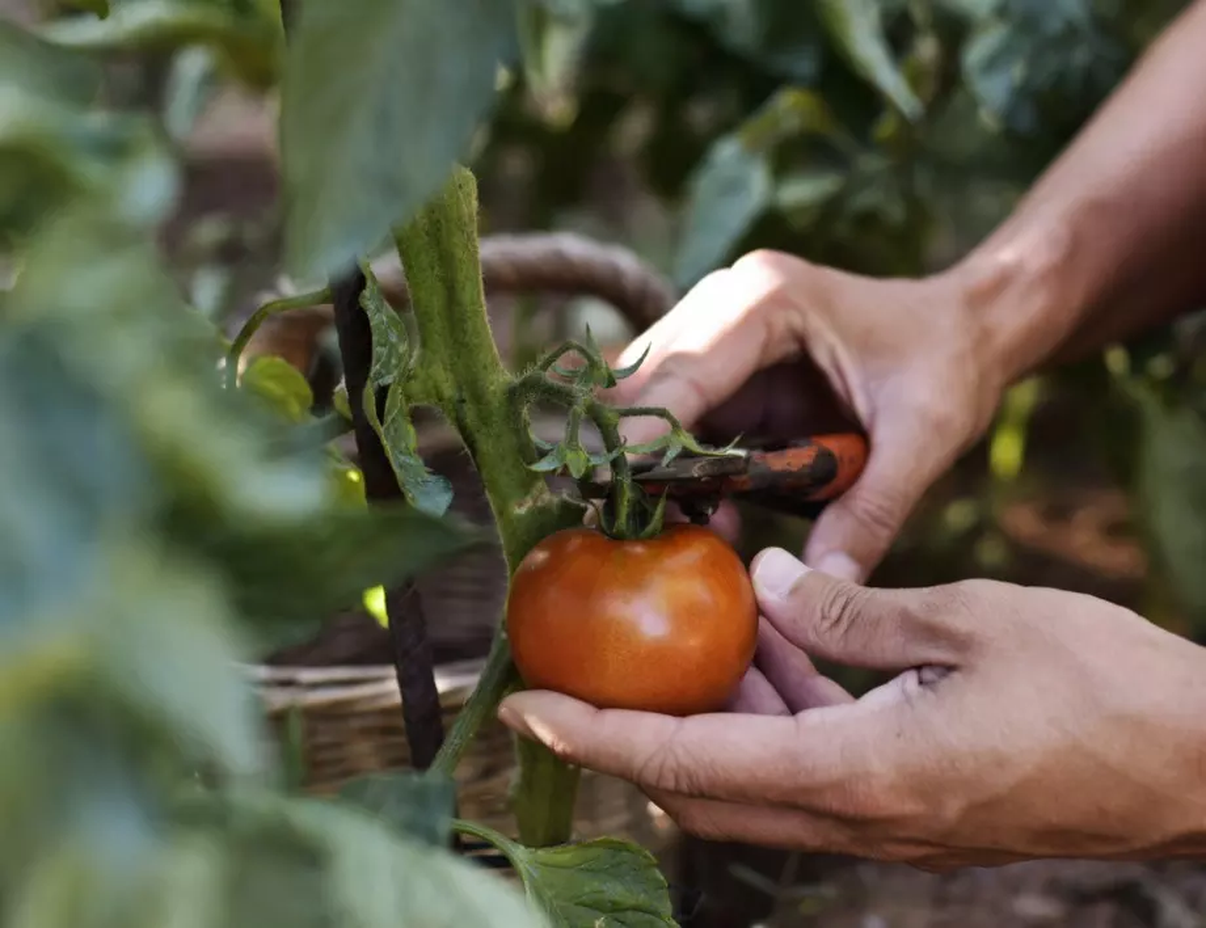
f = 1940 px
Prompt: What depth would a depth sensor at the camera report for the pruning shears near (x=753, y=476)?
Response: I'd estimate 58.6 centimeters.

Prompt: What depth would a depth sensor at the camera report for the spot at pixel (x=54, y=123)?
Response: I'd estimate 35.6 centimeters.

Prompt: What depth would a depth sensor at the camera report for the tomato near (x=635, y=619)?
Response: I'd estimate 53.5 centimeters.

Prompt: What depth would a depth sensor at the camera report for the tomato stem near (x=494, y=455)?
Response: I'd estimate 54.9 centimeters.

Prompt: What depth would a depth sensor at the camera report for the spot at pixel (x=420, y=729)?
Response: I'd estimate 55.4 centimeters.

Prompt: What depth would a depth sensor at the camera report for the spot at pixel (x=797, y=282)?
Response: I'd estimate 67.3 centimeters.

